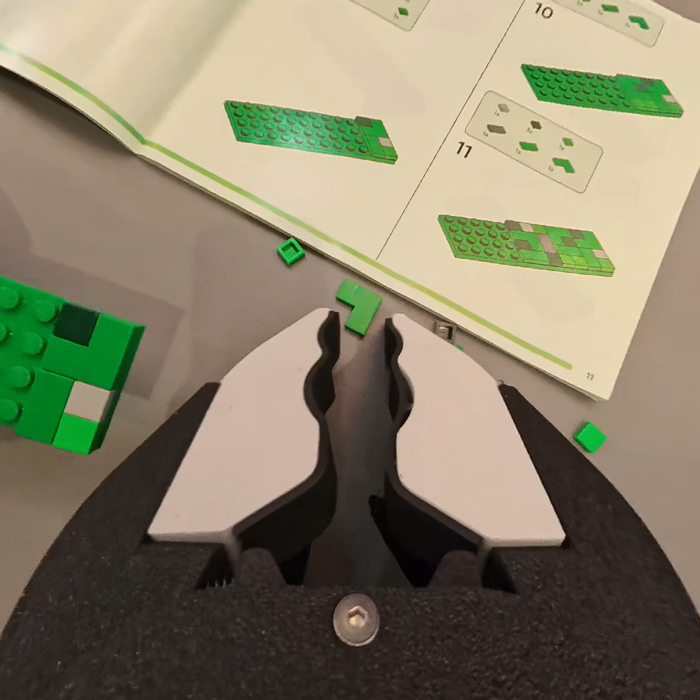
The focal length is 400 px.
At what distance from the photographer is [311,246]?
0.150m

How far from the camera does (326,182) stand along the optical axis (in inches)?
6.06

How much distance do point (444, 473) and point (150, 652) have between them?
0.050 metres

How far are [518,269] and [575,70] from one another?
0.096 m

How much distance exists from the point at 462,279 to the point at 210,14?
14.6 centimetres

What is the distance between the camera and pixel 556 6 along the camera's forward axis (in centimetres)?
17.1

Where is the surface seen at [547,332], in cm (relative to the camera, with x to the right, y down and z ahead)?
(7.5, -0.7, 14.6)

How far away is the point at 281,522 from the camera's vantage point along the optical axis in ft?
0.220

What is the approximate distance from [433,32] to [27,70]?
15.6 cm

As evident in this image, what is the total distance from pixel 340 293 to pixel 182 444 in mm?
83

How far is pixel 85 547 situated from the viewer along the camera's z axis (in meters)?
0.062

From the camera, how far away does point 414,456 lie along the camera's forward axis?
0.249 ft

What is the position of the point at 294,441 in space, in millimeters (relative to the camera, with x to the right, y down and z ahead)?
(-11, 18, 79)

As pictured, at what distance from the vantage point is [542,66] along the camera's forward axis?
16.6cm

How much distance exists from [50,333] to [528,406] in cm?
11.0

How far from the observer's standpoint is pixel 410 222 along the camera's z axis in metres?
0.152

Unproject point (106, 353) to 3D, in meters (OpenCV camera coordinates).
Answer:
(-0.055, 0.001, 0.092)

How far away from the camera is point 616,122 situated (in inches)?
6.36
